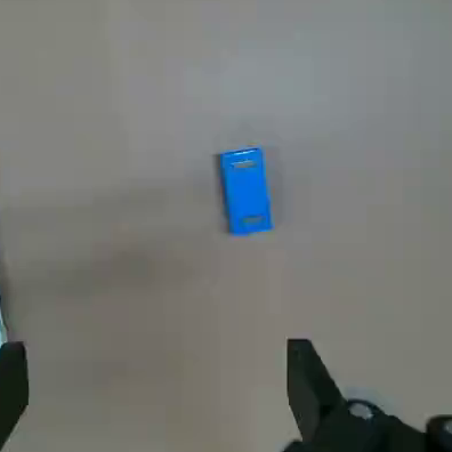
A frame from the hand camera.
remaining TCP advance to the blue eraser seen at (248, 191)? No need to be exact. 41 centimetres
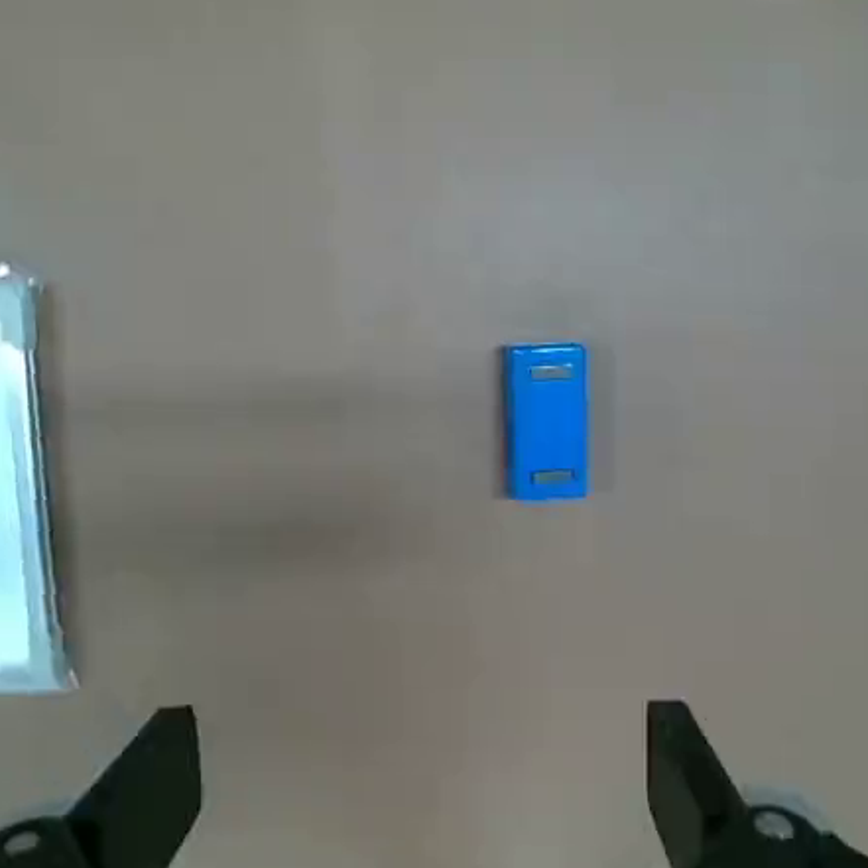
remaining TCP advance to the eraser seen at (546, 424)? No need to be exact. 37 centimetres
